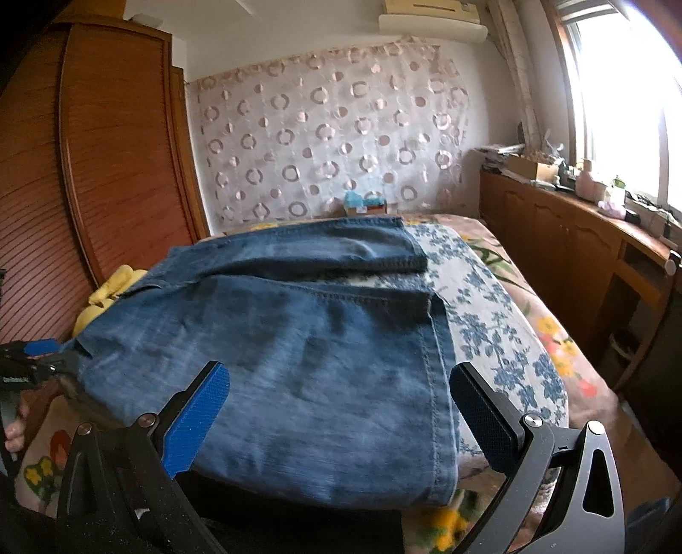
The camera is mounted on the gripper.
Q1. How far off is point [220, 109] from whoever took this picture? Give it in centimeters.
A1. About 172.5 cm

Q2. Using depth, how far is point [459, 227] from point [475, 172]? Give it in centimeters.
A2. About 101.5 cm

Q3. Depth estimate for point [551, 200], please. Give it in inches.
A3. About 39.9 in

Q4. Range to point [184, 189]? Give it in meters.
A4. About 1.237 m

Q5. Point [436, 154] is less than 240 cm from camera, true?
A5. Yes

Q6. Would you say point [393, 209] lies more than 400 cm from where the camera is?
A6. No

